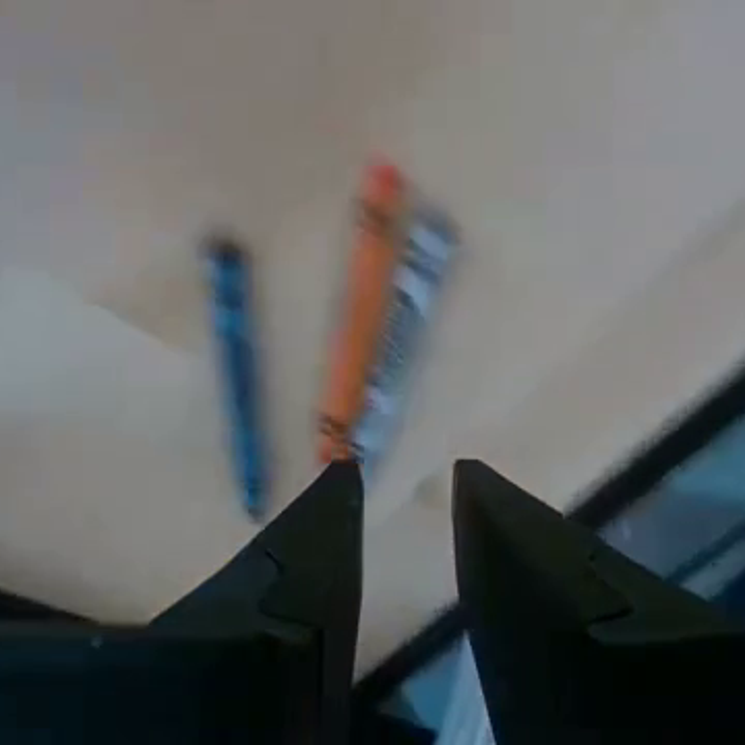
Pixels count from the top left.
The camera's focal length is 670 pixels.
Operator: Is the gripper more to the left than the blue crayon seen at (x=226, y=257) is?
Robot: no
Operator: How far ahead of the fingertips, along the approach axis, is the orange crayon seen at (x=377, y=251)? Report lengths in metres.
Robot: 0.069 m
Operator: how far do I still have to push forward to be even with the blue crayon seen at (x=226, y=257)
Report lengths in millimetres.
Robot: 63 mm
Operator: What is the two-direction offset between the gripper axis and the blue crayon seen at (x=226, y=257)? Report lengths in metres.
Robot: left 0.040 m, up 0.028 m
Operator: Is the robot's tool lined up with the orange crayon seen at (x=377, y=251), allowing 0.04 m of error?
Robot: yes
